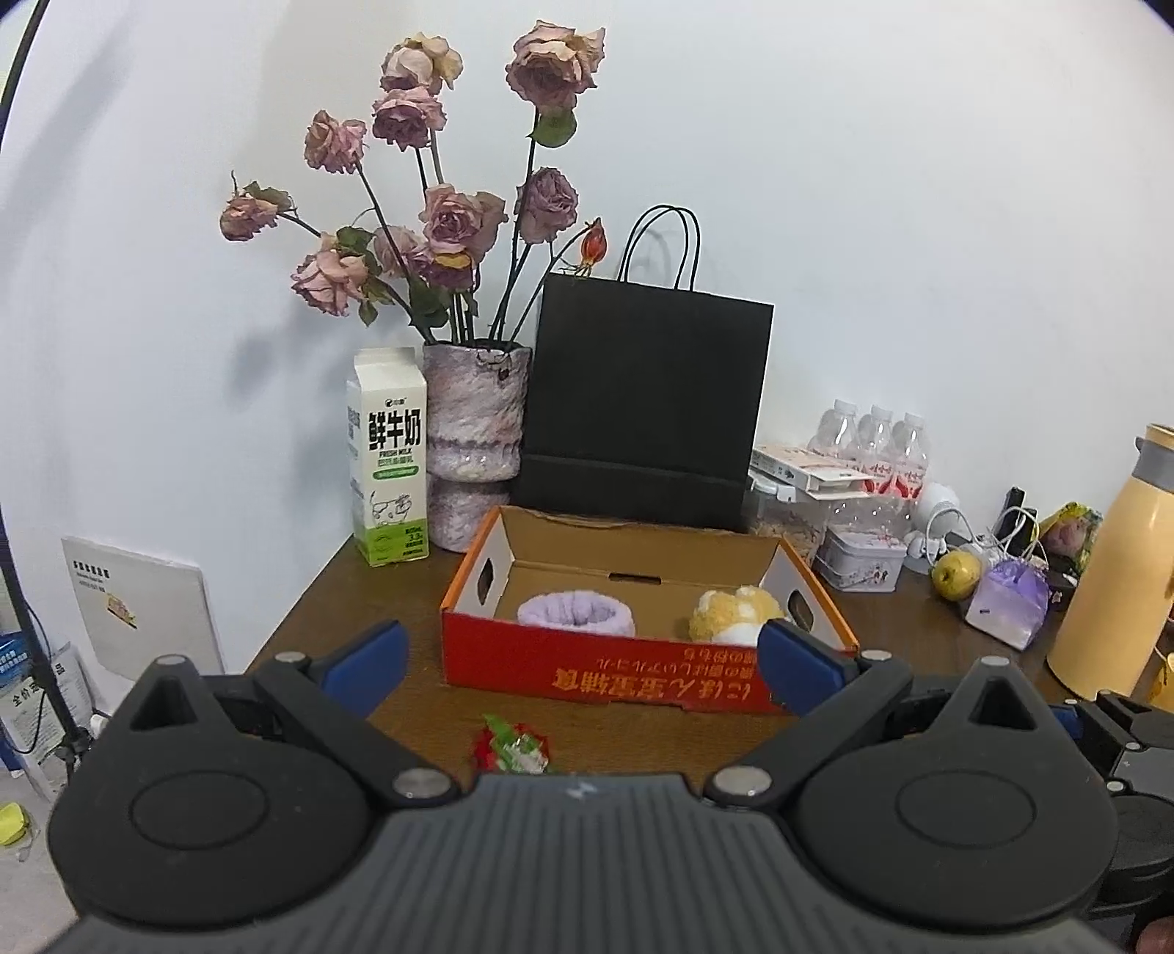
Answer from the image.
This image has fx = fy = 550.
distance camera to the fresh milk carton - 518 mm
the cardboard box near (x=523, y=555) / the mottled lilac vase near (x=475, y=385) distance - 194 mm
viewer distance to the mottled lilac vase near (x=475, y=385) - 554 mm
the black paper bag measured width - 249 mm
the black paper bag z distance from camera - 575 mm
